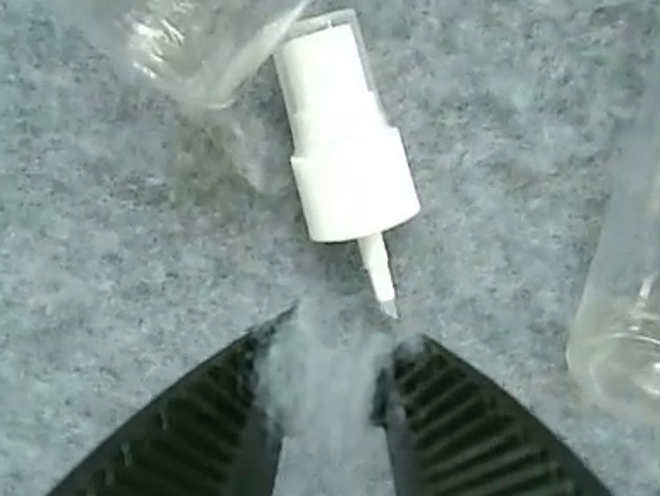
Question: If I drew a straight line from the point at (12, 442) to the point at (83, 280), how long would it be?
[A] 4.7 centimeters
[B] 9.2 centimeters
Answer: A

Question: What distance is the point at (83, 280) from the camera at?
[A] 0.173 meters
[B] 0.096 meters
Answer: A

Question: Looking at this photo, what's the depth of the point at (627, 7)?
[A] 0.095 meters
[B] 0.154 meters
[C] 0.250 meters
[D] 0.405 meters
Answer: B

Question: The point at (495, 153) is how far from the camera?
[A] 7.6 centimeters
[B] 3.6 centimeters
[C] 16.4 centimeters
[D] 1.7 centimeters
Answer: C

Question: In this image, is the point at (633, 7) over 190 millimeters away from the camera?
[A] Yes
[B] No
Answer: B

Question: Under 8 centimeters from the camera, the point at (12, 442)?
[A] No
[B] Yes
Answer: A

